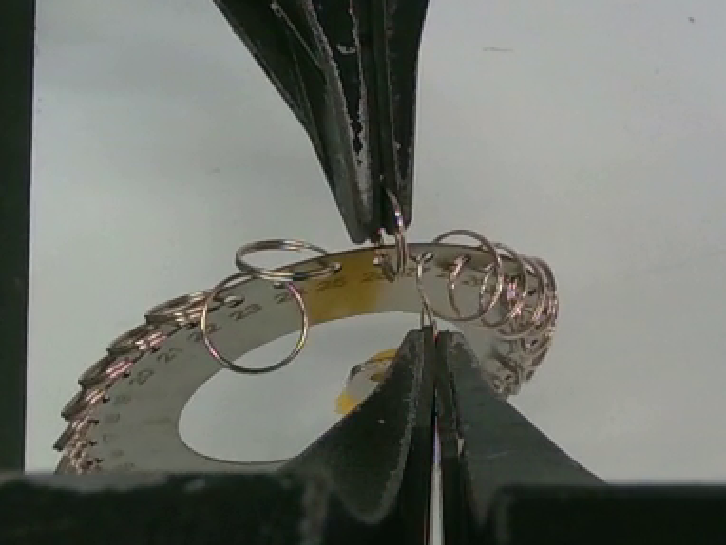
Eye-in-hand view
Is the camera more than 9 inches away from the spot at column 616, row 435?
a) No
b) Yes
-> b) Yes
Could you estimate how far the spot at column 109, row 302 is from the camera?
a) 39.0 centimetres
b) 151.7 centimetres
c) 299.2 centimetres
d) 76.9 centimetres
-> a) 39.0 centimetres
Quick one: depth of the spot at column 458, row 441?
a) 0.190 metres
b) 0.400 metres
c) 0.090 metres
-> c) 0.090 metres
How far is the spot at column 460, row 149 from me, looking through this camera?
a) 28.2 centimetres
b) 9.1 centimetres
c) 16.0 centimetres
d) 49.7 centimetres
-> d) 49.7 centimetres
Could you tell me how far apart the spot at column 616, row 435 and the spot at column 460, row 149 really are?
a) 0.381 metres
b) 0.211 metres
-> b) 0.211 metres
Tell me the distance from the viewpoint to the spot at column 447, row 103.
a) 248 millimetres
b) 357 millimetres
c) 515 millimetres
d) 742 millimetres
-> c) 515 millimetres
